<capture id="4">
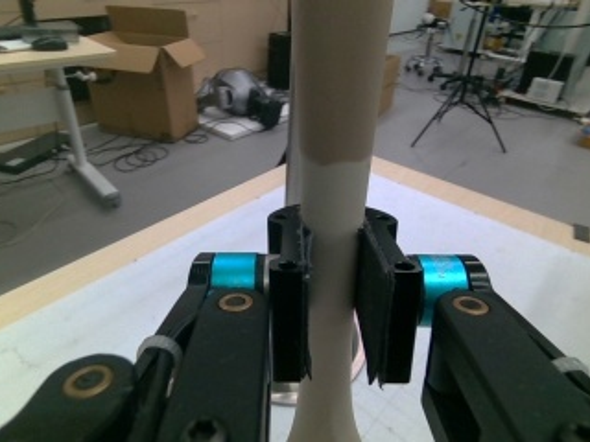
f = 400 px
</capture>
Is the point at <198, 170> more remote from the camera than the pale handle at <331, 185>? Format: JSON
{"estimate": true}
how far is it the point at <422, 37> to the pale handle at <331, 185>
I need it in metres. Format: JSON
{"estimate_m": 5.03}
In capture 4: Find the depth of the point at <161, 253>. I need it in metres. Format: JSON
{"estimate_m": 0.48}
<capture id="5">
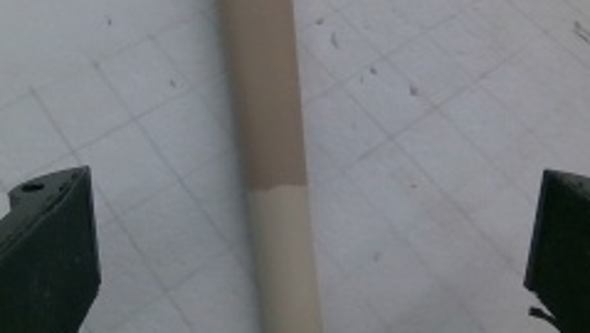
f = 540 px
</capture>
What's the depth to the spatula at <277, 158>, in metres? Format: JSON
{"estimate_m": 0.15}
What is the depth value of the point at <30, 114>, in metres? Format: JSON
{"estimate_m": 0.15}
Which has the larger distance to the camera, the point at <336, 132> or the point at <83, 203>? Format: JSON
{"estimate": "point at <336, 132>"}
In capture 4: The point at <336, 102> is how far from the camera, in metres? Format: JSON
{"estimate_m": 0.08}
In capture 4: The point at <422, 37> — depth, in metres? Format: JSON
{"estimate_m": 4.45}
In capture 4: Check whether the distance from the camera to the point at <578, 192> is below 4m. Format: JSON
{"estimate": true}
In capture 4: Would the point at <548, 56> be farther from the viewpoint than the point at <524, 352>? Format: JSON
{"estimate": true}
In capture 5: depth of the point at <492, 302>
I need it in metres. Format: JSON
{"estimate_m": 0.14}
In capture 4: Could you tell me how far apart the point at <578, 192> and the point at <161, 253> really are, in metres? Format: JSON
{"estimate_m": 2.26}
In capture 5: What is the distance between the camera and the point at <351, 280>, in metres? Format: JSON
{"estimate_m": 0.14}
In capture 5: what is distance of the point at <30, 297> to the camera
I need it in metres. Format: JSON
{"estimate_m": 0.07}
